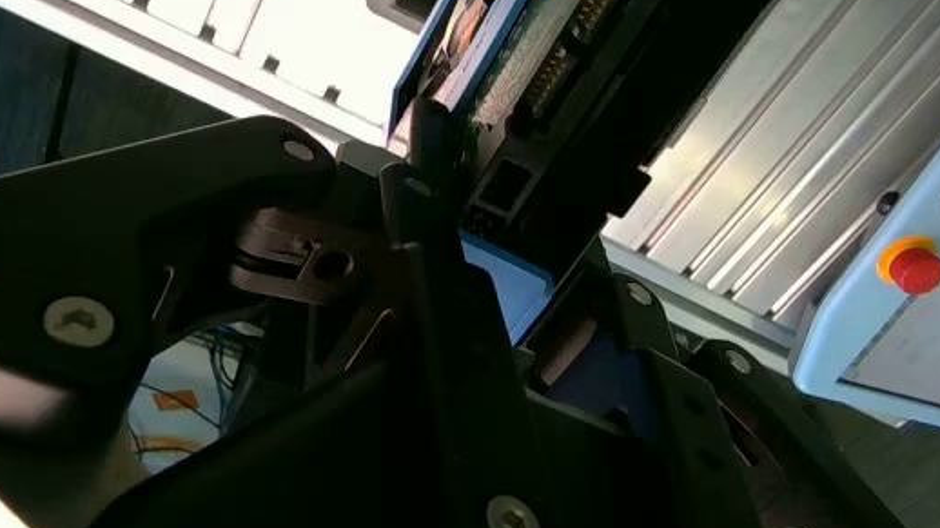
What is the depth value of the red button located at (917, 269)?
I'd say 44.1 centimetres.

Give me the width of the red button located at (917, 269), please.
Somewhere near 3.0 centimetres.

